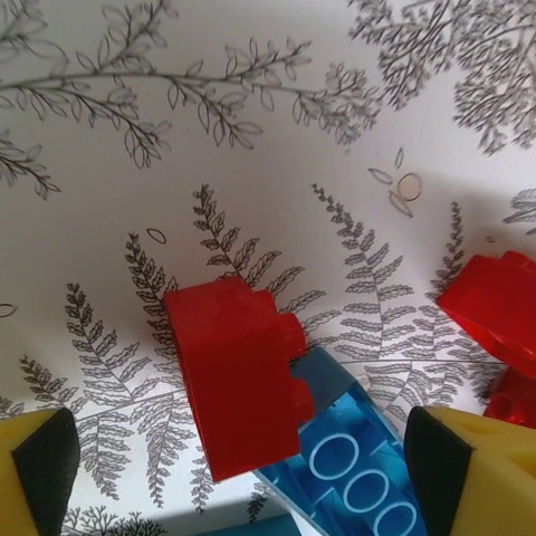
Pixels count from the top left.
Query: Is the horizontal gap from the upturned blue brick at pixel [352, 475] to the left edge bigger than half the image width?
Result: Yes.
Query: To narrow the gap between the red brick at pixel [240, 373] and the upturned blue brick at pixel [352, 475] by nudging only the upturned blue brick at pixel [352, 475], which side of the upturned blue brick at pixel [352, 475] do you touch, left or right, in the camera's view?
Result: Right.
Query: If you index the photo as a matrix with rows counted from the top, does the upturned blue brick at pixel [352, 475] sit in a later row than the red brick at pixel [240, 373]?
Result: Yes.
